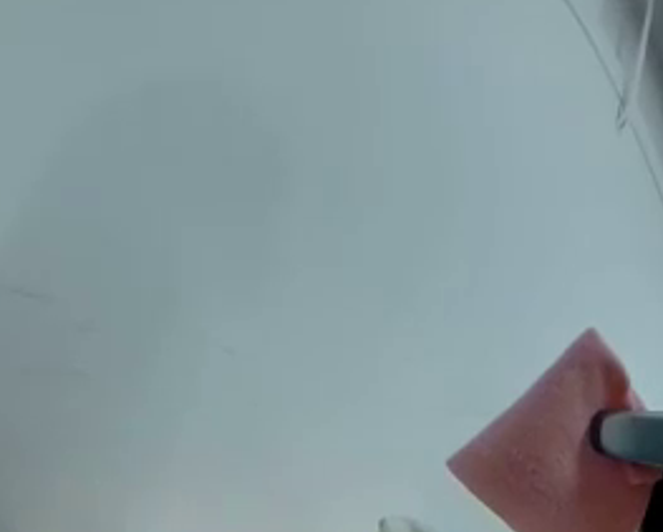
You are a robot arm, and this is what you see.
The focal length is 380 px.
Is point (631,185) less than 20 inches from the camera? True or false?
False.
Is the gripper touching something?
Yes, it is touching a piece of cloth.
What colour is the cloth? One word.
Pink
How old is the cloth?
Can't tell from the photo.
